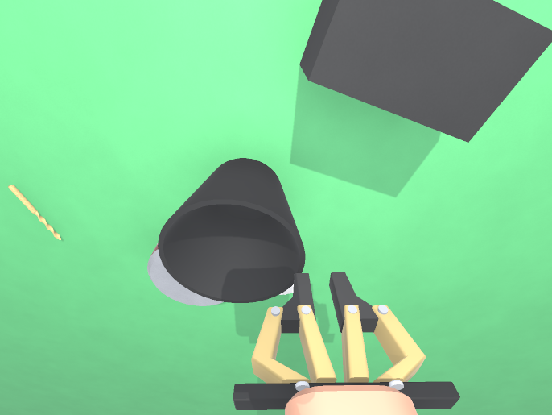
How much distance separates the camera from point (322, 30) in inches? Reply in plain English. Judging by eye, point (322, 30) is 4.4 inches from the camera.
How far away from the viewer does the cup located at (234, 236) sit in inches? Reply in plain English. The photo places the cup located at (234, 236) at a depth of 8.2 inches.
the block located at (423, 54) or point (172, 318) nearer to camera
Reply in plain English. Between the block located at (423, 54) and point (172, 318), the one closer to the camera is the block located at (423, 54).
